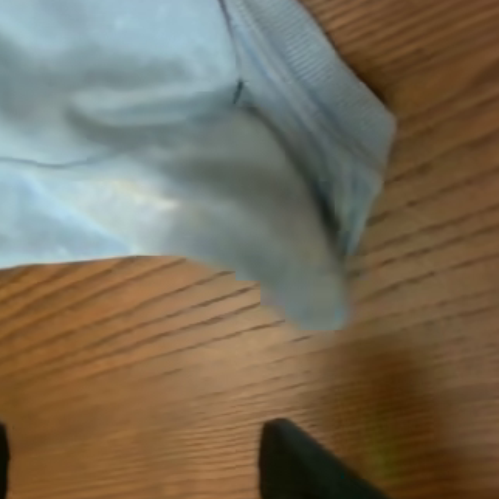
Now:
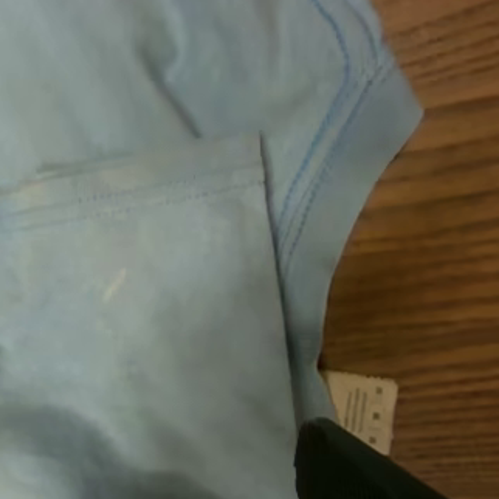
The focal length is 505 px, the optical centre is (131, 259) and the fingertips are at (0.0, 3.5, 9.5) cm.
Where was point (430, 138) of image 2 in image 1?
out of view
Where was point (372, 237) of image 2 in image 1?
out of view
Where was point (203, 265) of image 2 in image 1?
out of view
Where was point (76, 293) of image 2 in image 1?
out of view
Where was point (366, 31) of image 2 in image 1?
out of view
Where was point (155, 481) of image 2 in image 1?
[66, 58]
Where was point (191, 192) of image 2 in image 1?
out of view
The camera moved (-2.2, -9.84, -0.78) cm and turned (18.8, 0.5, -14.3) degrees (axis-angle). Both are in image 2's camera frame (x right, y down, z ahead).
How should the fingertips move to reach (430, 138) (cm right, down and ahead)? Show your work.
Match in image 1: out of view, so can't triangulate
Depth ≈ 15.3 cm
Right of the camera = (x - centre x) * depth / focal length = (430 - 131) * 15.3 / 505 = 9.1 cm
Down from the camera = (y - centre y) * depth / focal length = (138 - 259) * 15.3 / 505 = -3.7 cm
Offset = (right, down, depth) - fingertips = (9.1, -3.7, 15.3) - (0.0, 3.5, 9.5) = (9.1, -7.2, 5.8) cm
Would the fingertips close on that exact spot? no
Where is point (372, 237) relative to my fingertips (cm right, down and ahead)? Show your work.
Match in image 1: out of view, so can't triangulate
Depth ≈ 16.1 cm
Right of the camera = (x - centre x) * depth / focal length = (372 - 131) * 16.1 / 505 = 7.7 cm
Down from the camera = (y - centre y) * depth / focal length = (237 - 259) * 16.1 / 505 = -0.7 cm
Offset = (right, down, depth) - fingertips = (7.7, -0.7, 16.1) - (0.0, 3.5, 9.5) = (7.7, -4.2, 6.6) cm
Would the fingertips close on that exact spot? no
